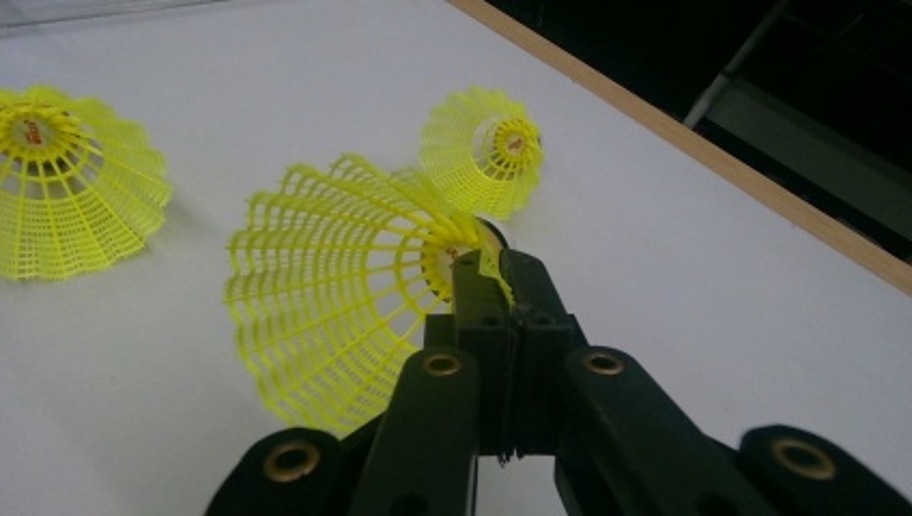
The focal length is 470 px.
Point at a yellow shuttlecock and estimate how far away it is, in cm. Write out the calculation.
Pixel: (84, 188)
Endpoints: (84, 99), (84, 271)
Apparent size = 271 - 99 = 172 px
Actual size ≈ 6.1 cm
Depth = focal length * actual size / apparent size = 470 * 6.1 / 172 = 16.7 cm
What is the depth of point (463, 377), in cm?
7.0
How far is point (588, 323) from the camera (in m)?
0.221
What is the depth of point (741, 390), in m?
0.222
